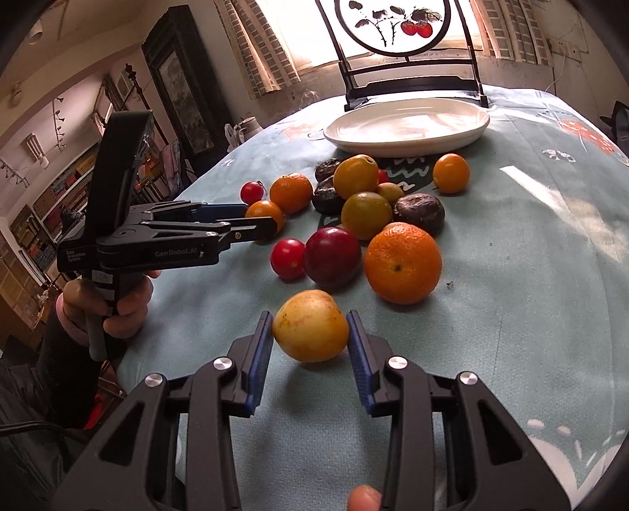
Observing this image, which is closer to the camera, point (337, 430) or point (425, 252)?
point (337, 430)

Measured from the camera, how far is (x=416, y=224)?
161 millimetres

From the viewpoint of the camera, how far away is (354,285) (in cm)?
15.8

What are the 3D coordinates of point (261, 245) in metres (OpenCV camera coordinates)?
(-0.049, -0.011, 0.233)

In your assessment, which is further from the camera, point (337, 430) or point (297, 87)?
point (297, 87)

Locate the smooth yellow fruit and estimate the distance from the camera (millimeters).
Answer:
(311, 331), 101 millimeters

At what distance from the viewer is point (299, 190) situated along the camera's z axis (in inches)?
9.15

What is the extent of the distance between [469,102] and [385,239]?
0.532 meters

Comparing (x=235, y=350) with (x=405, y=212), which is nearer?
(x=235, y=350)

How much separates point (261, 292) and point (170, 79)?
79.45 inches

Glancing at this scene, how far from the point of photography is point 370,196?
17.0 centimetres

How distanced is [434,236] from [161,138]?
8.046 ft

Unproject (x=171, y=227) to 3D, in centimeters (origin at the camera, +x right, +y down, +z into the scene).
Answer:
(-9.3, -1.9, 14.1)

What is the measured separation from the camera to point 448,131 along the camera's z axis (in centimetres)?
27.4

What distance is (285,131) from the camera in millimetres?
511

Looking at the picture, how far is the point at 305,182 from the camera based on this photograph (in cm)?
23.7

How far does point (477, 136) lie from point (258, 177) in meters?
0.326

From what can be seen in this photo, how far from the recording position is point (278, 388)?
0.389 ft
